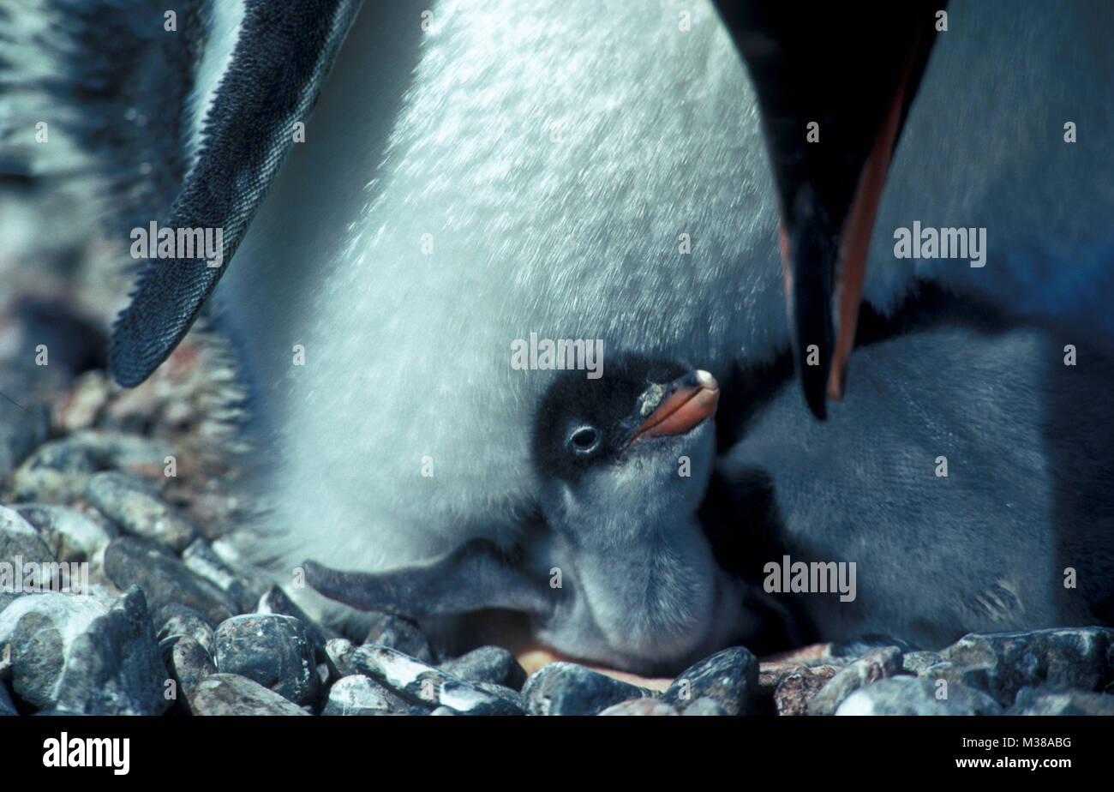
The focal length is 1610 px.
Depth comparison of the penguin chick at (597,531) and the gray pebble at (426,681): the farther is the penguin chick.
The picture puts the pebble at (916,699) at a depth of 400 mm.
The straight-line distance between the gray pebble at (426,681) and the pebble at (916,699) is 131 mm.
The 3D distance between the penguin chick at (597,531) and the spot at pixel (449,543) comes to 53 mm.
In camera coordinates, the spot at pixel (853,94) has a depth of 391 mm.
